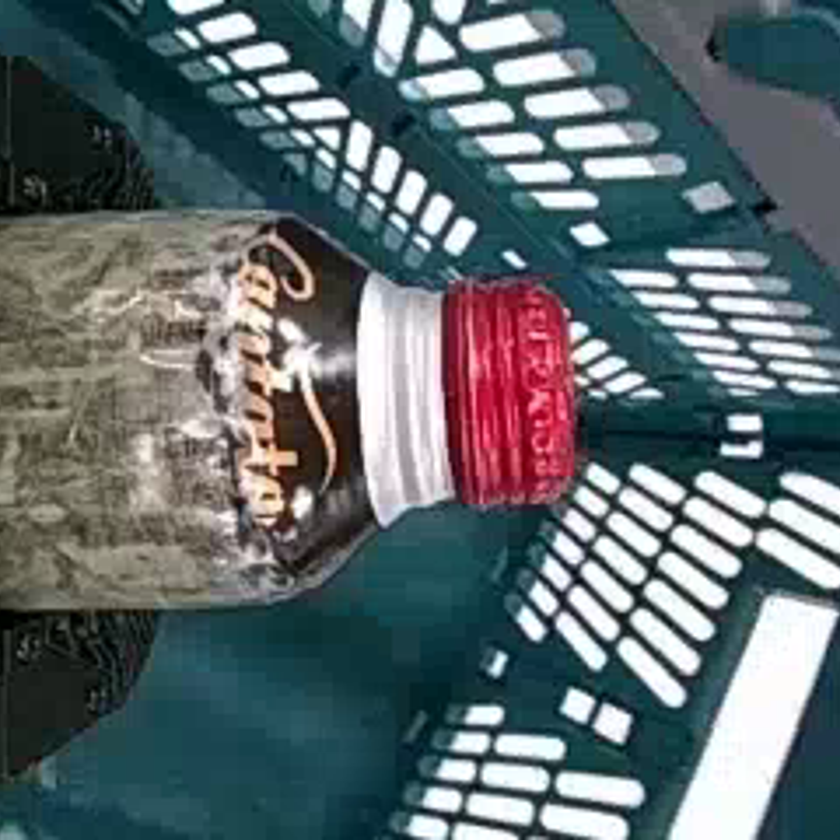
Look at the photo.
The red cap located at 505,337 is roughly 2.2cm across.
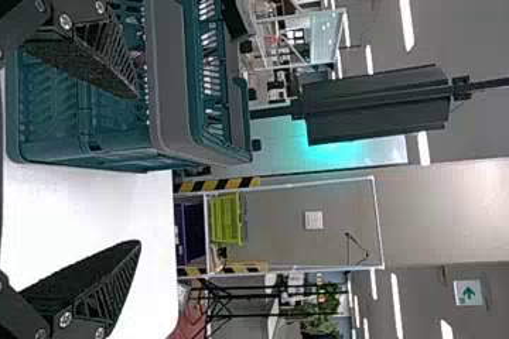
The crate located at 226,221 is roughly 21.6cm across.
